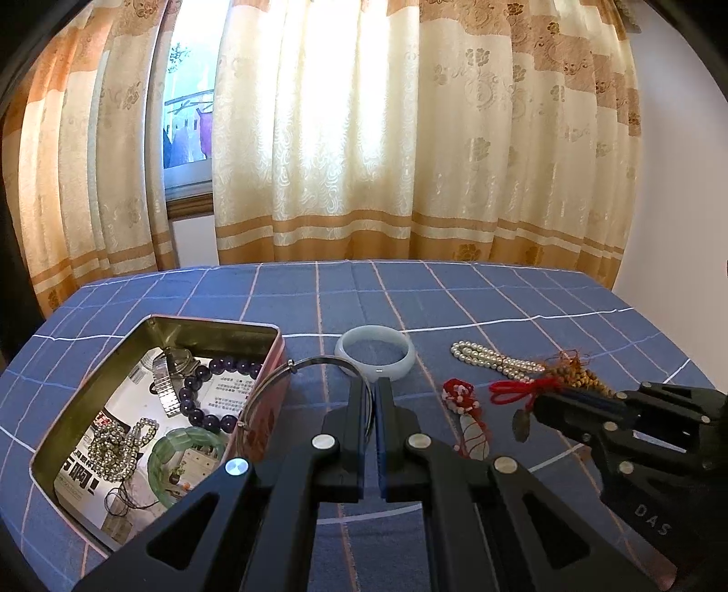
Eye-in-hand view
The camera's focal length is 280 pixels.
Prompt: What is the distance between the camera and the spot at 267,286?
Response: Estimated at 36.3 cm.

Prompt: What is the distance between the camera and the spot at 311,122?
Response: Estimated at 57.0 cm.

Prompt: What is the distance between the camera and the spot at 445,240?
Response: Estimated at 81.1 cm.

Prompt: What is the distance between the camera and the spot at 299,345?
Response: Estimated at 26.4 cm.

